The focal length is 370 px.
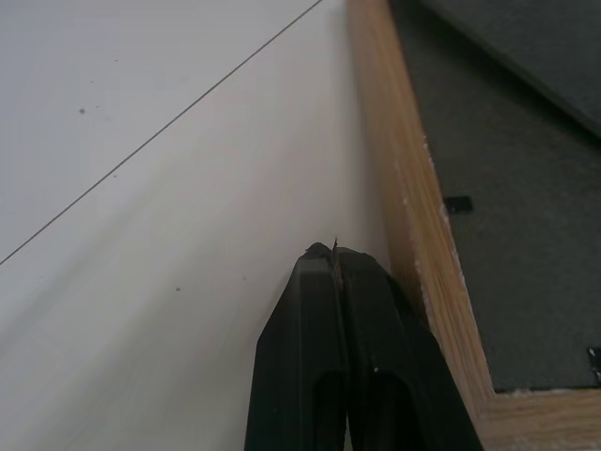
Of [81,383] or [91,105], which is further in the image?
[91,105]

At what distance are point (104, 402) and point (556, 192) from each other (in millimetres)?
129

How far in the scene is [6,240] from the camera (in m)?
0.12

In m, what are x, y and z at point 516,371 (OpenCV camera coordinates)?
(0.043, 0.029, 0.073)

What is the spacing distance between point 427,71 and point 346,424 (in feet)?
0.34

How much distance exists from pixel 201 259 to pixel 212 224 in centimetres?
1.3

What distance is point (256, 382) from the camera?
60mm

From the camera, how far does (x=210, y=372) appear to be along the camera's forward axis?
3.74 inches

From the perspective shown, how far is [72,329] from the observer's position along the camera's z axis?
103mm

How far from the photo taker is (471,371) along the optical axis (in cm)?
7.2

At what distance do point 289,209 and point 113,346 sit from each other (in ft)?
0.21

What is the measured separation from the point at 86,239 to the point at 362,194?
0.295 ft

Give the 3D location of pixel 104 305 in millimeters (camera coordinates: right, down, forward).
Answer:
(-57, 23, 106)

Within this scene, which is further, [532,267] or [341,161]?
[341,161]

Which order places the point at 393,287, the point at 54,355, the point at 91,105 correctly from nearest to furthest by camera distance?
the point at 393,287, the point at 54,355, the point at 91,105

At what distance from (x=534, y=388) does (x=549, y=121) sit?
0.260 ft

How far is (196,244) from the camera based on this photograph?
11.4 cm

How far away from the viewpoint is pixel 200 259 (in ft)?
0.36

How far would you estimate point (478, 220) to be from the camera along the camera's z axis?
9.0cm

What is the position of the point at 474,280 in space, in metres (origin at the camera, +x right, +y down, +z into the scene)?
(0.039, 0.012, 0.082)

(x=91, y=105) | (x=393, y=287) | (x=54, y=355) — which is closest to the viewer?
(x=393, y=287)

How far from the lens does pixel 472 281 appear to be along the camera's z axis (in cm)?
8.2
